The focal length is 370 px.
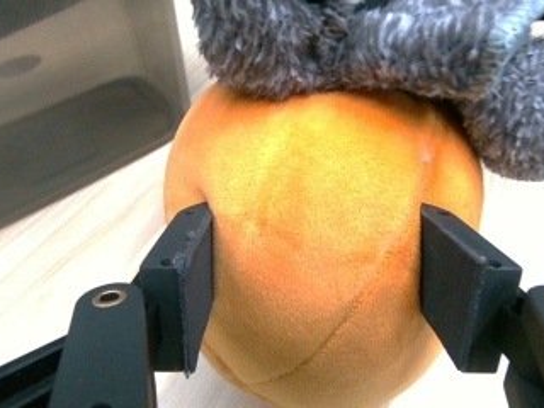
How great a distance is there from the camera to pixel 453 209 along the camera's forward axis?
96 mm

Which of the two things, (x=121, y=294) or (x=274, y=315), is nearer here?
(x=121, y=294)

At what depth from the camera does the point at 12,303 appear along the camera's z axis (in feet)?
0.64

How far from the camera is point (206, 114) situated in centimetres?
10.6

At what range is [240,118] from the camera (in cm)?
9.6

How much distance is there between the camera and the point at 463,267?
0.235 ft

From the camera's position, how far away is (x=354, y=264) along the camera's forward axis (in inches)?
3.37

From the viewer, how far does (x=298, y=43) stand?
95 millimetres

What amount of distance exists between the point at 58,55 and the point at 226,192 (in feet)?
0.53

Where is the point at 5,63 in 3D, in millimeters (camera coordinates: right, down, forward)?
(-129, -68, 179)

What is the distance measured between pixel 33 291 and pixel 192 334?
170mm

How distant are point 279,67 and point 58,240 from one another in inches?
7.44

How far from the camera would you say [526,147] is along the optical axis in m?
0.11

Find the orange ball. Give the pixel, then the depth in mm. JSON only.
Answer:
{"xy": [318, 211], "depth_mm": 97}

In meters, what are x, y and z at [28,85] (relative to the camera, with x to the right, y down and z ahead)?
(-0.126, -0.061, 0.191)

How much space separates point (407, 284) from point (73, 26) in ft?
0.66

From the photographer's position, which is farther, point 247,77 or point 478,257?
point 247,77

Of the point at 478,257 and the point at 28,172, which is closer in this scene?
the point at 478,257
